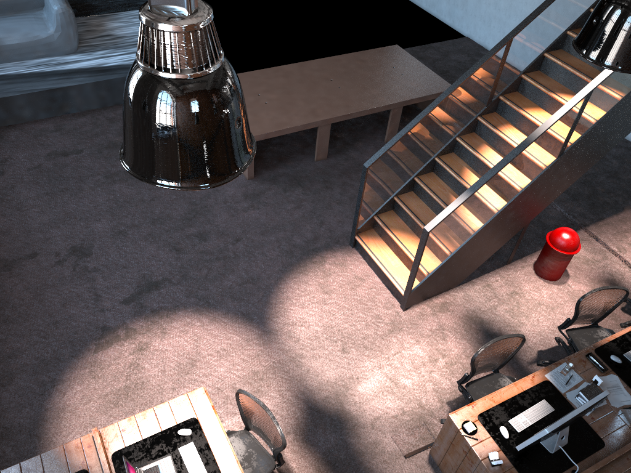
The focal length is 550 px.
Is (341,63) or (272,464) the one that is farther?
(341,63)

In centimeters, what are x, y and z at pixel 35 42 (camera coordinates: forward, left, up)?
(871, 447, 309)

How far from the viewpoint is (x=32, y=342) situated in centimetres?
565

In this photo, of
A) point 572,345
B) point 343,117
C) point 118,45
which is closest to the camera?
point 572,345

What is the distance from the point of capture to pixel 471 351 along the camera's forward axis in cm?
600

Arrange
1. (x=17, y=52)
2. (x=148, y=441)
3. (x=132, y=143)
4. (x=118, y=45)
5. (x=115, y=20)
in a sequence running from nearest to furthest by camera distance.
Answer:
(x=132, y=143) → (x=148, y=441) → (x=17, y=52) → (x=118, y=45) → (x=115, y=20)

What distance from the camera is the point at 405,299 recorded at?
6.20 m

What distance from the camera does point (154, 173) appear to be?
169 centimetres

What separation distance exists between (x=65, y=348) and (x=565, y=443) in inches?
189

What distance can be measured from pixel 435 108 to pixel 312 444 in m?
3.74

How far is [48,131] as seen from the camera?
827 centimetres

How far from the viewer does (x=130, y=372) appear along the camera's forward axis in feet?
18.0

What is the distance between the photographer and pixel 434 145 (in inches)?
256

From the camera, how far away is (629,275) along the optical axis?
7051 millimetres

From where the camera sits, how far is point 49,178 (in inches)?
295

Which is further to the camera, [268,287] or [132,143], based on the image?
[268,287]

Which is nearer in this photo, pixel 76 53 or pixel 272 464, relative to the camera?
pixel 272 464

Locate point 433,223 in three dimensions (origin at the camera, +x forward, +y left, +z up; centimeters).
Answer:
(545, -118, 13)

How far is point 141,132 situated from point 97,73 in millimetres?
8010

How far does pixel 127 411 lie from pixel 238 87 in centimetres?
437

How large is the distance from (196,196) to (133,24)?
459 cm

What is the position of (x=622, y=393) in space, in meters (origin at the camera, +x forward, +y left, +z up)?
(4.91, -2.76, -1.41)

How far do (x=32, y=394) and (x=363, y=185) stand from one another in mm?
4027
